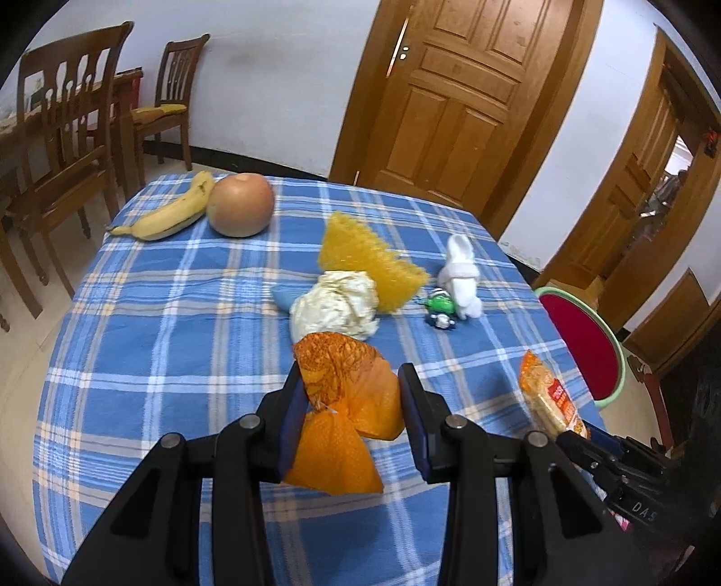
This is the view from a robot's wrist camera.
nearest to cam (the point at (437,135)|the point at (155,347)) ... the point at (155,347)
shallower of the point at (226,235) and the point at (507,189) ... the point at (226,235)
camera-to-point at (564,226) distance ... 1.15 meters
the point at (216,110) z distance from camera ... 1.22 meters
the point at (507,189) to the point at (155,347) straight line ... 1.51 meters
